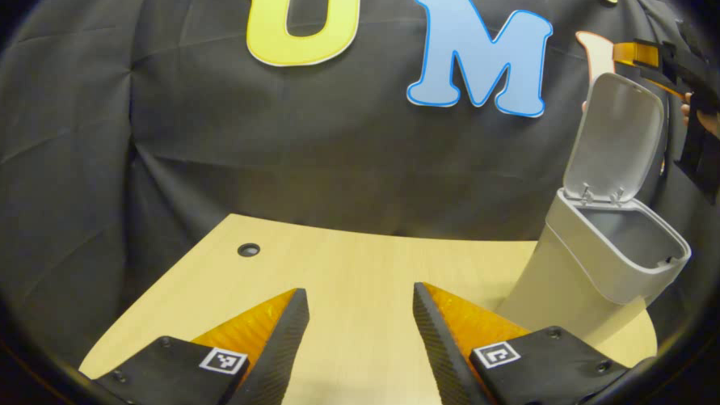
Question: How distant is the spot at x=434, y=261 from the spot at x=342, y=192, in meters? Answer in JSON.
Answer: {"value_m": 0.375}

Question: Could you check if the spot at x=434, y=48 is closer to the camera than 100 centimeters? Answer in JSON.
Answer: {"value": true}

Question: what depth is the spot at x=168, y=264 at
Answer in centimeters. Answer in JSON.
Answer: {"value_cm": 101.6}

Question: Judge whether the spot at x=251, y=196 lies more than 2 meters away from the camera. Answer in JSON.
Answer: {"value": false}

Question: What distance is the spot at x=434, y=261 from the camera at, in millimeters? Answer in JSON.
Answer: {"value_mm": 761}

